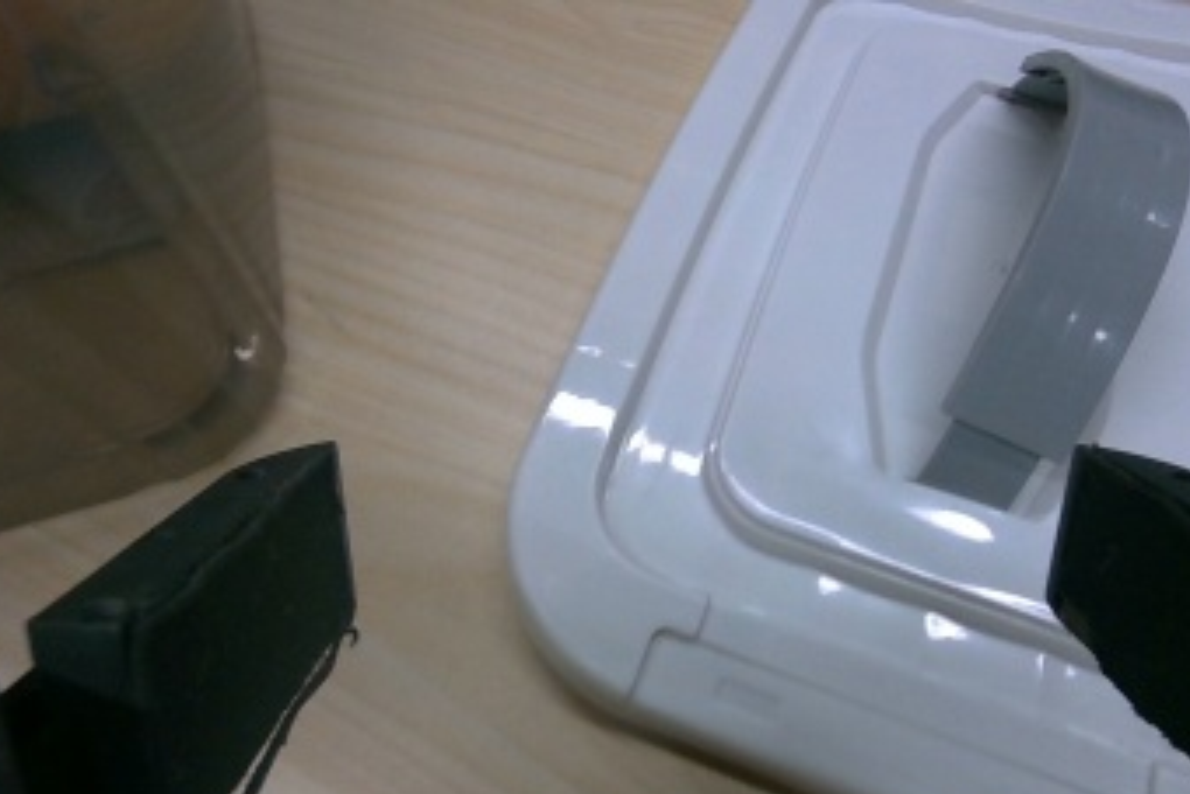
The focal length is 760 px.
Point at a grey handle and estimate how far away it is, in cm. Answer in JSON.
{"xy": [1069, 274], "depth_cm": 13.7}
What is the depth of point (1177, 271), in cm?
18.8
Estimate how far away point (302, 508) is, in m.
0.08
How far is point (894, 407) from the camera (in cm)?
16.4
